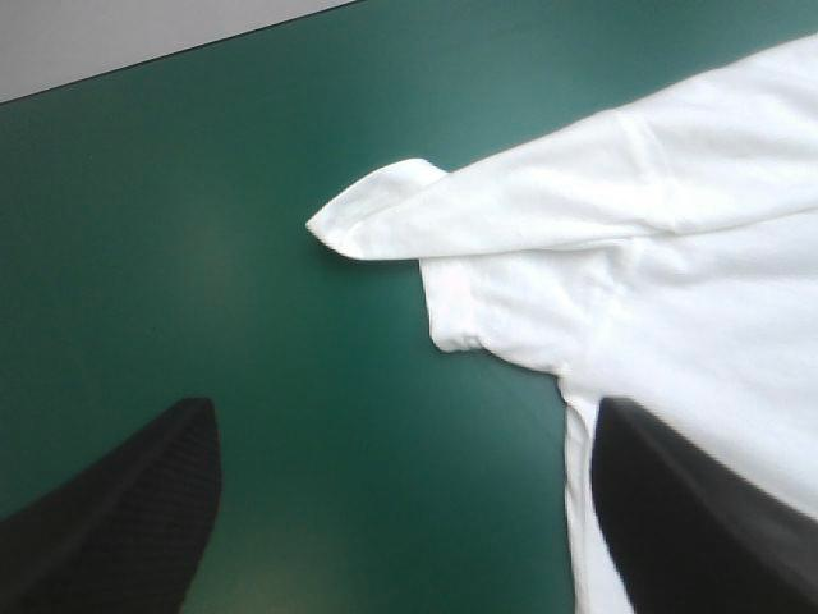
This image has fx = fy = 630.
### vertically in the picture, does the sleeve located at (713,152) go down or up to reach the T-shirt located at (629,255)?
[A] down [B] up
A

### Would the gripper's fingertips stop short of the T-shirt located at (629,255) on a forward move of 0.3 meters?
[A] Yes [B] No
B

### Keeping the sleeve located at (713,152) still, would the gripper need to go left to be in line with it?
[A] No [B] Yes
A

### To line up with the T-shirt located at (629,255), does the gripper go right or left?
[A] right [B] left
A

